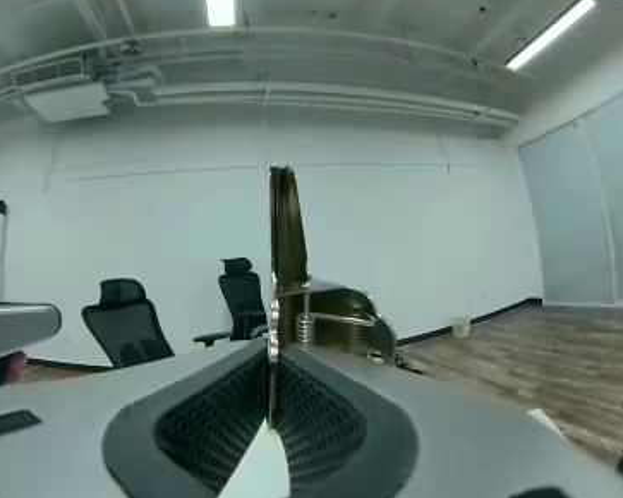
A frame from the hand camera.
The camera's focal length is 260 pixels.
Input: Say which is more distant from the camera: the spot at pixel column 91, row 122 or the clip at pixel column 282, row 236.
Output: The spot at pixel column 91, row 122 is the farther one.
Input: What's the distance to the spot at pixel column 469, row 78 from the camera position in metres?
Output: Close to 3.22 metres.
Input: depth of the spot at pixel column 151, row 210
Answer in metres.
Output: About 2.25 metres.
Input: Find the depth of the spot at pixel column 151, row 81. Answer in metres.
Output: Around 1.77 metres.
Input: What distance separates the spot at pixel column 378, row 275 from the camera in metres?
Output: 2.86 metres, roughly.
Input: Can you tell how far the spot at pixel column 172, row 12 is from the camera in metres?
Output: It's about 1.65 metres away.
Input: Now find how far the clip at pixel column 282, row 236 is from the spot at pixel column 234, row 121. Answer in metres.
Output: Estimated: 2.88 metres.
